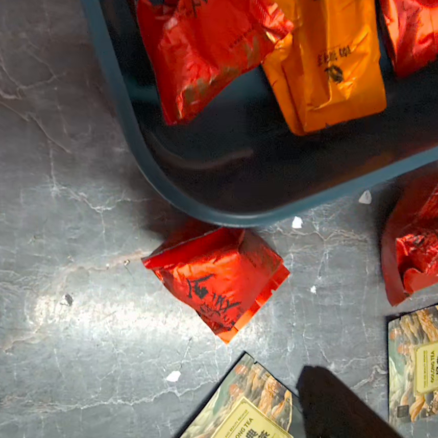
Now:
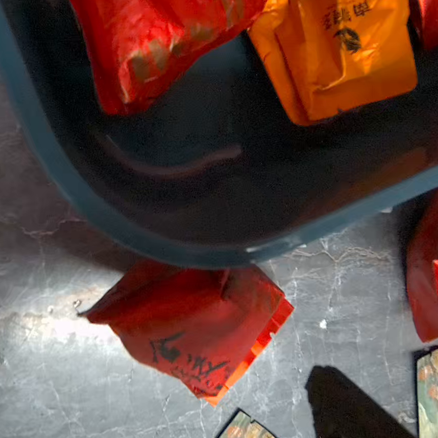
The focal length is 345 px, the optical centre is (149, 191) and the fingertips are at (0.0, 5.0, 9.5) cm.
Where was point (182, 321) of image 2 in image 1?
[210, 267]
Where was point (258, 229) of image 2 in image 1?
[265, 203]
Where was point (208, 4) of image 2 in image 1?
[235, 52]
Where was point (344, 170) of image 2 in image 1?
[329, 165]
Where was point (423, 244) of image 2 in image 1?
[391, 228]
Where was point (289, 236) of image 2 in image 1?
[288, 207]
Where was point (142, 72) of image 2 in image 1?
[190, 98]
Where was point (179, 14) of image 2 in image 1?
[216, 59]
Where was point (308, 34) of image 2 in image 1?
[306, 68]
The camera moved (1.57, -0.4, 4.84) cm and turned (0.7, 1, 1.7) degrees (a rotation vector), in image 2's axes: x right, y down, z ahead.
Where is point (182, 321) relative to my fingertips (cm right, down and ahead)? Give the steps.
Same point in image 1: (210, 267)
Lens distortion: small
Without the rotation = (210, 267) rotated by (-0.7, -1, -1.7) degrees = (206, 269)
Parallax in y = 269 - 321 = -52 px
Pixels from centre = 269 - 191 = 78 px
Depth = (focal length * move down - pixels from centre * move ahead) / parallax = (345 * (-0.4) - 78 * 4.84) / (-52) = (-138 - 377.52) / (-52) = -515.52 / (-52) = 9.9 cm
Right of the camera ≈ 1.0 cm
Down from the camera ≈ 3.5 cm
From the fingertips = (right, down, depth) - fingertips = (1.0, 3.5, 9.9) - (0.0, 5.0, 9.5) = (1.0, -1.5, 0.4) cm
Between the fingers? maybe
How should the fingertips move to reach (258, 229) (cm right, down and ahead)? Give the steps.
Same point in image 1: (265, 203)
Lens distortion: small
Without the rotation = (265, 203) rotated by (-0.7, -1, -1.7) degrees = (259, 204)
Parallax in y = 204 - 229 = -25 px
Pixels from centre = 204 - 191 = 13 px
Depth = (focal length * move down - pixels from centre * move ahead) / parallax = (345 * (-0.4) - 13 * 4.84) / (-25) = (-138 - 62.92) / (-25) = -200.92 / (-25) = 8.0 cm
Right of the camera = (x - centre x) * depth / focal length = (258 - 149) * 8.0 / 345 = 2.5 cm
Down from the camera = (y - centre y) * depth / focal length = (229 - 191) * 8.0 / 345 = 0.9 cm
From the fingertips = (right, down, depth) - fingertips = (2.5, 0.9, 8.0) - (0.0, 5.0, 9.5) = (2.5, -4.1, -1.5) cm
Between the fingers? no
